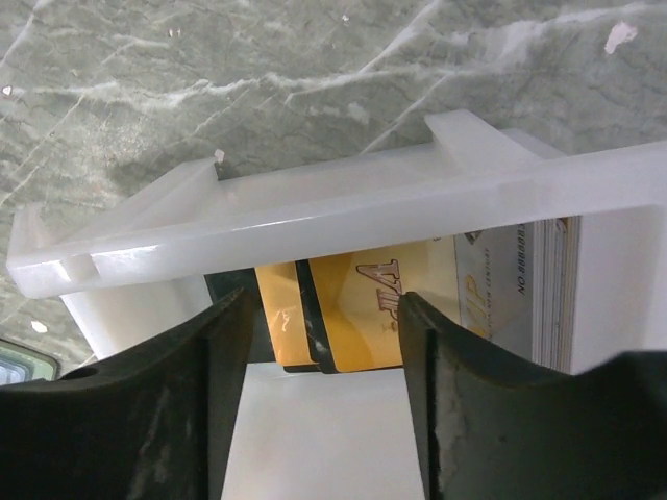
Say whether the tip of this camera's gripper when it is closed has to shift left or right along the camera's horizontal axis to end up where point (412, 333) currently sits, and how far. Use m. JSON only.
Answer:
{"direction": "right", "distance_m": 0.023}

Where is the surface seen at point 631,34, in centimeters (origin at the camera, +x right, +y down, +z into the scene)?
(9.3, -6.8, 13.0)

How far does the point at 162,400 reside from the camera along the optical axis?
7.4 centimetres

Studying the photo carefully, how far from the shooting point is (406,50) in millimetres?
135

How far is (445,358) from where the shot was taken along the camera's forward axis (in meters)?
0.083

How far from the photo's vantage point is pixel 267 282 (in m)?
0.165

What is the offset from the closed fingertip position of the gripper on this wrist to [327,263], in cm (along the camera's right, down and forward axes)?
(-0.2, -1.1, 0.5)

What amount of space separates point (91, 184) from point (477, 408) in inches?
6.47

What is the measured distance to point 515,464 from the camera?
0.057 m

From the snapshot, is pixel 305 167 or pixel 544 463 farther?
pixel 305 167

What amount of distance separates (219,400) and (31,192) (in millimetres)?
127

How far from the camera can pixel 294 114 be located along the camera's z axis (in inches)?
5.75

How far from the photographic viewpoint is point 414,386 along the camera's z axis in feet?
0.381

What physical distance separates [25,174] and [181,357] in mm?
130

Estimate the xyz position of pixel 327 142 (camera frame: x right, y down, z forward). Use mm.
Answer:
(-5, -38, 150)

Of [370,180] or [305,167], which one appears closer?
[370,180]

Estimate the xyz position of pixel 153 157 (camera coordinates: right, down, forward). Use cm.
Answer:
(-7.2, -3.4, 15.6)

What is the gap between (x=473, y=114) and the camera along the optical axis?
13.7 centimetres

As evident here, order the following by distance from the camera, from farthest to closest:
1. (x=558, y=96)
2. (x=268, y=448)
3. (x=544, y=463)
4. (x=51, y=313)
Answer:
(x=51, y=313)
(x=268, y=448)
(x=558, y=96)
(x=544, y=463)

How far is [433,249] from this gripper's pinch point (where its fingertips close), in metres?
0.040

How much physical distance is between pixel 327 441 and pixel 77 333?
13.3cm

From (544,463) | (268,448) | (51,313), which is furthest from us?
(51,313)

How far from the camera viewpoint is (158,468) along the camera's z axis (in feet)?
0.238

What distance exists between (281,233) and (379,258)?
0.077 metres

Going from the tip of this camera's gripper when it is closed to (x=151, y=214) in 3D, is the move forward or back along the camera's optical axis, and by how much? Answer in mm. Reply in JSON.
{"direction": "back", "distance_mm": 50}

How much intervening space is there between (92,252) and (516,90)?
0.444 feet

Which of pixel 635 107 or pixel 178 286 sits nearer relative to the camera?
pixel 635 107
